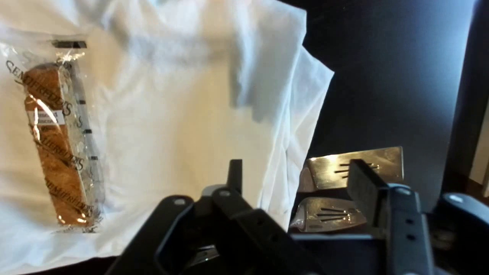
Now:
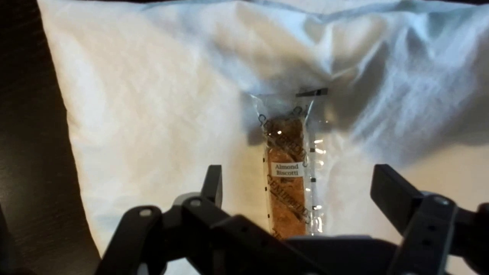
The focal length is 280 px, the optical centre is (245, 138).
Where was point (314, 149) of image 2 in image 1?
[84, 101]
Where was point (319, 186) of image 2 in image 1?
[97, 137]
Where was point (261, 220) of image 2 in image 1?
[37, 173]
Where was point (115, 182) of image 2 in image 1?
out of view
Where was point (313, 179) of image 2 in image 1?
[88, 130]
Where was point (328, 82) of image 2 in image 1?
[81, 34]
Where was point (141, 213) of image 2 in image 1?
on the gripper
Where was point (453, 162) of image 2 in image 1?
[209, 113]
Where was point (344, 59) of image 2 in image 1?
[87, 12]
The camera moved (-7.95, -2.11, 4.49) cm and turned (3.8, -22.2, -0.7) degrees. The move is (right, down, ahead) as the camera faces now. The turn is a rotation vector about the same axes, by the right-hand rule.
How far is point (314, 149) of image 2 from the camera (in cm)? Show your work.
Same point in image 1: (84, 101)
Lens distortion: small
Without the rotation = (84, 101) rotated by (-3.8, 22.2, 0.7) degrees = (208, 122)
Disparity in x = 208 - 314 = -106 px
Pixels from centre = 208 - 245 = -37 px
Depth = (focal length * move right - pixels from centre * move ahead) / disparity = (280 * (-7.95) - (-37) * 4.49) / (-106) = (-2226 - (-166.13)) / (-106) = -2059.87 / (-106) = 19.4 cm
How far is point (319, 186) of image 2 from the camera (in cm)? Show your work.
Same point in image 1: (97, 137)
Lens distortion: small
Without the rotation = (97, 137) rotated by (-3.8, 22.2, 0.7) degrees = (217, 154)
Disparity in x = 217 - 319 = -102 px
Pixels from centre = 217 - 245 = -28 px
Depth = (focal length * move right - pixels from centre * move ahead) / disparity = (280 * (-7.95) - (-28) * 4.49) / (-102) = (-2226 - (-125.72)) / (-102) = -2100.28 / (-102) = 20.6 cm
